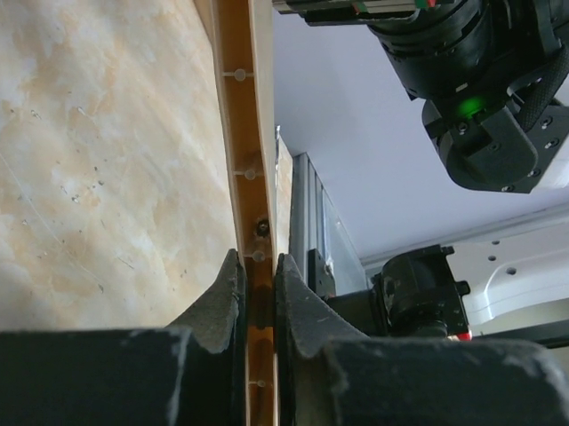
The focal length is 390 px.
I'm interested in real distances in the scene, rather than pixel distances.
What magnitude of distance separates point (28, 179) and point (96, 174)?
3.9 cm

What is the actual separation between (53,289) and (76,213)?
0.123 feet

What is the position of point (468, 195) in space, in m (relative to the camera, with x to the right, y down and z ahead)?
(0.330, -0.031, 0.709)

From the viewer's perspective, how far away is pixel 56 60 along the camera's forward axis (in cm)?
18.7

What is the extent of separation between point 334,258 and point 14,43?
1.652ft

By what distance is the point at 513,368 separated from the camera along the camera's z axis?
3.3 cm

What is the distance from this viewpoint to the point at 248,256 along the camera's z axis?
0.114 m

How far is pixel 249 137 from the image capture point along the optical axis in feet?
0.337

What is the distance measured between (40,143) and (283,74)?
461mm

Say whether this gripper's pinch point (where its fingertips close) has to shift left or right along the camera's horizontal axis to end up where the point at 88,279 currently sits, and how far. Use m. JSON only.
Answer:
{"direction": "left", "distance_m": 0.079}

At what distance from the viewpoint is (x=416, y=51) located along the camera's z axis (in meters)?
0.206

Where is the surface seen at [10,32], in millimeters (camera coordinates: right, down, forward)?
(-124, -82, 165)

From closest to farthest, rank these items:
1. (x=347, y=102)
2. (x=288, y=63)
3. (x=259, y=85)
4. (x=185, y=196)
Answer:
(x=259, y=85), (x=185, y=196), (x=288, y=63), (x=347, y=102)

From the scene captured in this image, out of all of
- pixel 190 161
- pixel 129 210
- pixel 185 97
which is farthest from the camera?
pixel 185 97

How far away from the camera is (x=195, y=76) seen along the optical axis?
0.339 metres

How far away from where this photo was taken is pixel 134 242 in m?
0.200

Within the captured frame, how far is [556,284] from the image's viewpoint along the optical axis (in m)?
0.356

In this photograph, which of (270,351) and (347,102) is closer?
(270,351)

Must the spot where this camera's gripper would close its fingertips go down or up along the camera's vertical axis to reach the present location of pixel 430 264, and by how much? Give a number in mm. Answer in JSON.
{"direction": "down", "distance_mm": 31}

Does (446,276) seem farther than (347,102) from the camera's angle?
No

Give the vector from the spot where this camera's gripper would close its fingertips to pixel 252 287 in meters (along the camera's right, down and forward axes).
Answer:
(-0.001, 0.003, -0.034)

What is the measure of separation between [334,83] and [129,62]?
0.393m

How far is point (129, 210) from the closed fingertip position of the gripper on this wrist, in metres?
0.096

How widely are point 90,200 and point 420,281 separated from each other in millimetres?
303

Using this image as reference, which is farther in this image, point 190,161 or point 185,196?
point 190,161

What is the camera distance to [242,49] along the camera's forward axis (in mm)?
94

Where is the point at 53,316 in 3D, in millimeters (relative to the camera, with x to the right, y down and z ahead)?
(-91, 41, 145)
